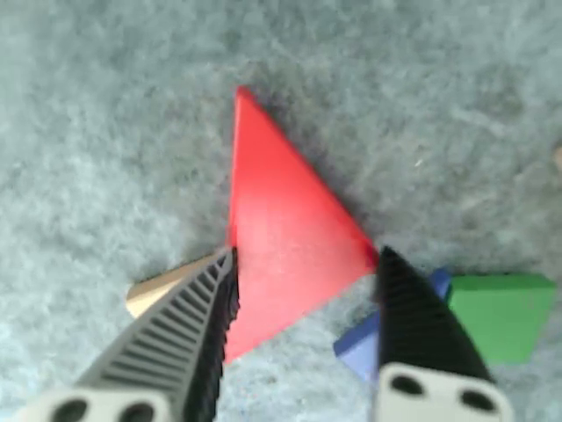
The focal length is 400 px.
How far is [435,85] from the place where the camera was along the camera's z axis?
0.109 m

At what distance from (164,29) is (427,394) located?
100 millimetres

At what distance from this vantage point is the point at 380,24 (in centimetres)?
10.1

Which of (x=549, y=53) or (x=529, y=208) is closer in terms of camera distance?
(x=549, y=53)

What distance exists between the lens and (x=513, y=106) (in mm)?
113

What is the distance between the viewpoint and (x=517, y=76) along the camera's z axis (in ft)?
0.358

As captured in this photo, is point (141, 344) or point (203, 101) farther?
point (203, 101)

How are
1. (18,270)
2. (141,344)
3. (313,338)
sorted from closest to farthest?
(141,344) < (18,270) < (313,338)

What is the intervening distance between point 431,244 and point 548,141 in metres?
0.046

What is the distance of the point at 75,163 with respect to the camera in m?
0.114

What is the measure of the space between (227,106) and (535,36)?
3.30 inches

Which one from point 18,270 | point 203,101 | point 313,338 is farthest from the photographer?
point 313,338

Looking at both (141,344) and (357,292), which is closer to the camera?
(141,344)

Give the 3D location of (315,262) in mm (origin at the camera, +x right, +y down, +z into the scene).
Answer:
(11, 15, 127)

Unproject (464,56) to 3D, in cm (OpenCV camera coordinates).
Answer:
(4.9, -4.2, 10.6)

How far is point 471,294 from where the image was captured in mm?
133

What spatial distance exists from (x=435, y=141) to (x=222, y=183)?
2.53 inches

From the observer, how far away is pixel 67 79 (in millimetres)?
104

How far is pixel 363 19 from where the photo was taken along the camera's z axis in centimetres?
10.1

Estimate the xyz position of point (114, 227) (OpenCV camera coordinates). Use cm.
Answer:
(-5.2, 0.4, 12.4)

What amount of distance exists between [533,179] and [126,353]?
0.411 ft

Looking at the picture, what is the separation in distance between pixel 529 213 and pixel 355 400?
10.1 centimetres

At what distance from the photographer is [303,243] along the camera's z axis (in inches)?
4.82
